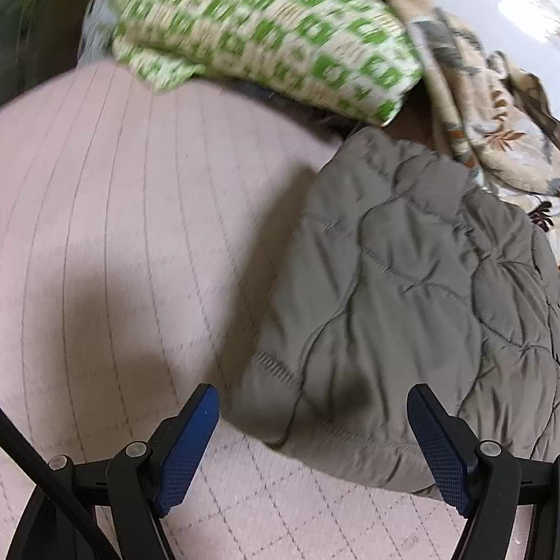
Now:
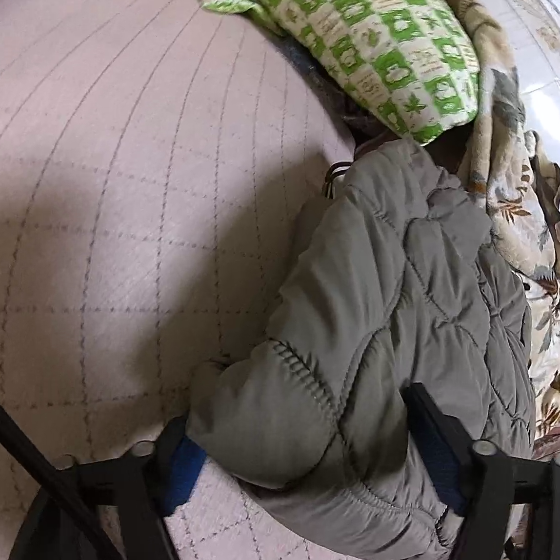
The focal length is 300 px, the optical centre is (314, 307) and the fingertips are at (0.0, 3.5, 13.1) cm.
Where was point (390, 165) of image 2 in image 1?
[337, 173]
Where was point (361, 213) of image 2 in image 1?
[308, 237]
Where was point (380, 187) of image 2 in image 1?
[329, 201]
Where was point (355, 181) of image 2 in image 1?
[305, 208]
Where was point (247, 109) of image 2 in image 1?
[229, 164]
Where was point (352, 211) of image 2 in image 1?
[298, 241]
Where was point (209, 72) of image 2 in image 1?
[187, 149]
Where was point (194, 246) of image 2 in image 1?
[223, 288]
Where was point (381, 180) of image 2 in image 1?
[329, 194]
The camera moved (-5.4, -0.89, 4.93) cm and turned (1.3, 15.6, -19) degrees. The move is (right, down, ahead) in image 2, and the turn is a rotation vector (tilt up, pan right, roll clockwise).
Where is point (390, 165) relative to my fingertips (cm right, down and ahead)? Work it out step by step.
Match in image 1: (337, 173)
Lens distortion: large, but it has little effect on this depth
With the camera's turn undone = (337, 173) rotated by (-1.3, -15.6, 19) degrees = (297, 183)
Disparity in x = 297 - 390 = -93 px
Pixels from centre = 297 - 314 = -17 px
Depth = (focal length * move right - pixels from centre * move ahead) / disparity = (300 * (-5.4) - (-17) * 4.93) / (-93) = (-1620 - (-83.81)) / (-93) = -1536.19 / (-93) = 16.5 cm
Right of the camera ~ 4.7 cm
Down from the camera ~ -8.7 cm
From the fingertips = (right, down, depth) - fingertips = (4.7, -8.7, 16.5) - (0.0, 3.5, 13.1) = (4.7, -12.2, 3.4) cm
Between the fingers? no
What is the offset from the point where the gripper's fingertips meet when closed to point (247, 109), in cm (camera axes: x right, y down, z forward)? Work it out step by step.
Match in image 1: (229, 164)
Lens distortion: too large to triangulate
Depth by eye ~ 21.7 cm
Right of the camera ~ -5.9 cm
Down from the camera ~ -17.4 cm
From the fingertips = (right, down, depth) - fingertips = (-5.9, -17.4, 21.7) - (0.0, 3.5, 13.1) = (-5.9, -20.9, 8.6) cm
Between the fingers? no
